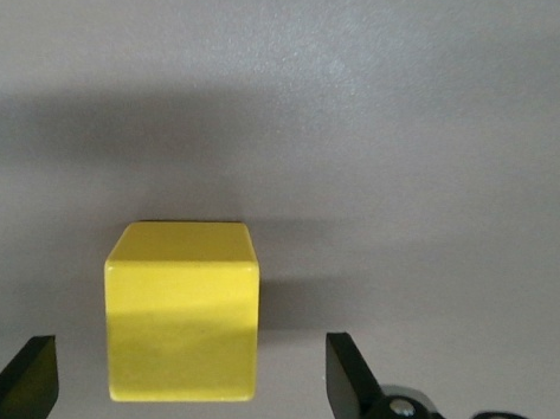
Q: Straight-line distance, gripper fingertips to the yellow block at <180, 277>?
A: The gap from the gripper tips to the yellow block at <180, 277> is around 31 millimetres.
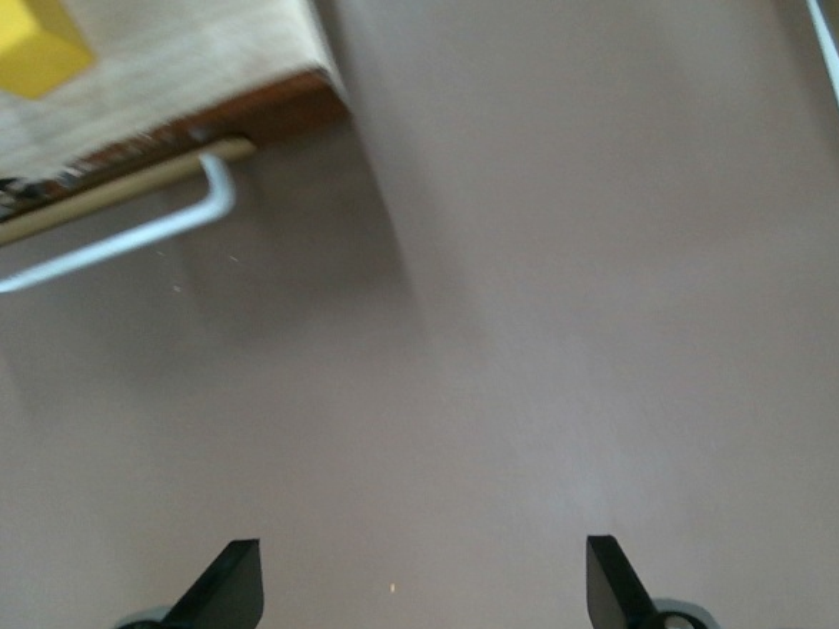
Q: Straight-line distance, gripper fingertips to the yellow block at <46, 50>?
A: The gap from the gripper tips to the yellow block at <46, 50> is around 315 millimetres.
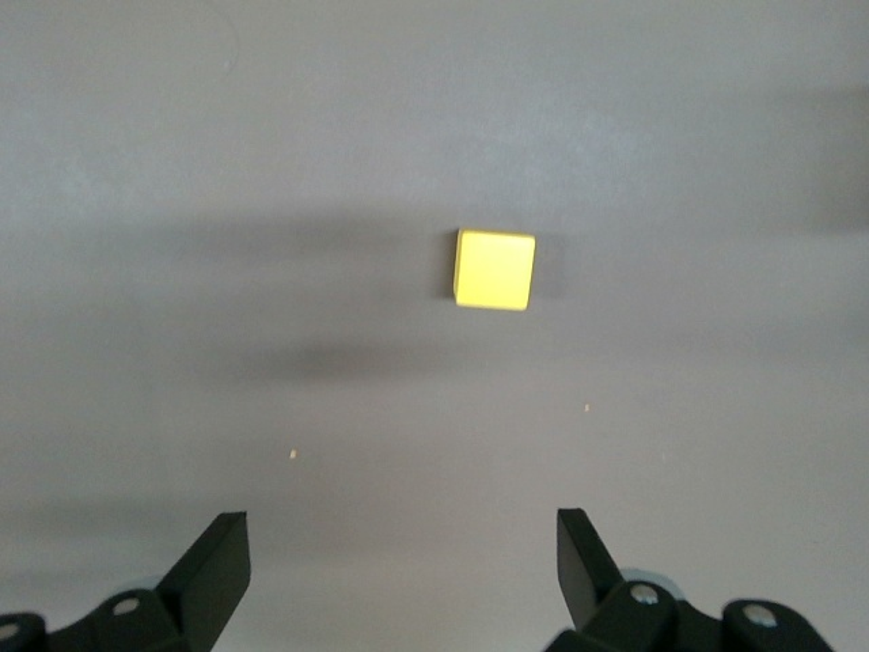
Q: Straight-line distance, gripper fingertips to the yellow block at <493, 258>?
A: The gap from the gripper tips to the yellow block at <493, 258> is around 224 millimetres.
